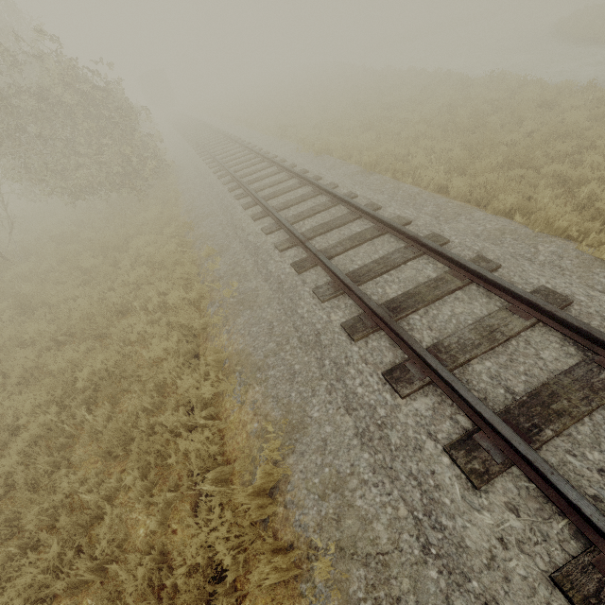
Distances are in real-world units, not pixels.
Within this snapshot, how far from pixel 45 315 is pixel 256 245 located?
5.94 metres

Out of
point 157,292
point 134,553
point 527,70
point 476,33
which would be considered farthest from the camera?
point 476,33

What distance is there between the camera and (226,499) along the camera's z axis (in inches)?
138

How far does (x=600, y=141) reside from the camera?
691 centimetres

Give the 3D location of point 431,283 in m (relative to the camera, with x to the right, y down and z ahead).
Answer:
(1.91, -0.29, 4.48)

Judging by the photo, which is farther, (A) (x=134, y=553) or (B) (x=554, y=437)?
(A) (x=134, y=553)

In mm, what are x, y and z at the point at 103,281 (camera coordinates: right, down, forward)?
(-5566, -595, 8461)

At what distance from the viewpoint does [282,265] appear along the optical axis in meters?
5.92

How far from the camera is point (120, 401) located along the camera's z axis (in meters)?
5.17

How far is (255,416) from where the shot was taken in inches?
153

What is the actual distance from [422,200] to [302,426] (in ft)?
18.7

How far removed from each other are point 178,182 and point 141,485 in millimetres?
12878

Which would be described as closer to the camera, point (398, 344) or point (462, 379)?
point (462, 379)

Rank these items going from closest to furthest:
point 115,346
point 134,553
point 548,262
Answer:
point 134,553, point 548,262, point 115,346

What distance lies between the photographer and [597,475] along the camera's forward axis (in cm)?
245

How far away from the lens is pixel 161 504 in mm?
3537

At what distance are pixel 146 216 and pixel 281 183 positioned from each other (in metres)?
5.40

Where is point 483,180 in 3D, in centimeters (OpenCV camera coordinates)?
(395, -267, 660)

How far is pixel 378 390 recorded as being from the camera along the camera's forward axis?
3.46m

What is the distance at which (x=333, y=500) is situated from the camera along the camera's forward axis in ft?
9.43

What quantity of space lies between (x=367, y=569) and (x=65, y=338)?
7.32 meters

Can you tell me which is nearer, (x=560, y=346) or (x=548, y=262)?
(x=560, y=346)
